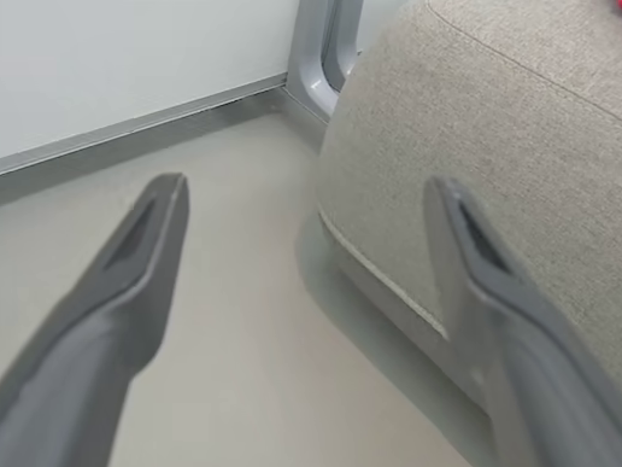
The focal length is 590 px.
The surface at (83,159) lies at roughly 697 millimetres from the camera.
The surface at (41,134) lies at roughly 586 millimetres from the camera.
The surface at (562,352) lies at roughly 74 millimetres from the camera.
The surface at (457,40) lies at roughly 411 millimetres from the camera.
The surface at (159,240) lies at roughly 88 millimetres from the camera.
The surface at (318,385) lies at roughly 565 millimetres from the camera.
